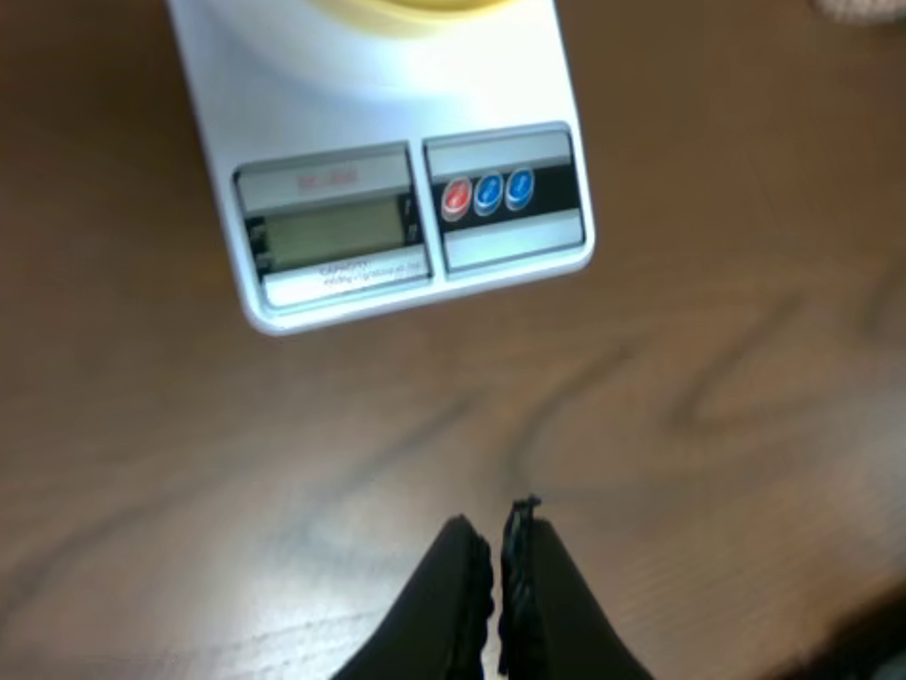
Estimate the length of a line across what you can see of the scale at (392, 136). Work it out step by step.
Real size ≈ 15.2 cm
Opposite edges: (208, 167), (571, 89)
Size in the image = √((571 − 208)² + (167 − 89)²) = 371 px
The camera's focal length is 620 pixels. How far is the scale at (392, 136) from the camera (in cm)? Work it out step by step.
Depth = focal length × real size / size in the image = 620 × 15.2 / 371 = 25.4 cm
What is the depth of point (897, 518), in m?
0.371
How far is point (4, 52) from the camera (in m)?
0.221
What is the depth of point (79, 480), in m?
0.229
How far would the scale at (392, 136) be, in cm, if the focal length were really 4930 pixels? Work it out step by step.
Depth = focal length × real size / size in the image = 4930 × 15.2 / 371 = 202.0 cm
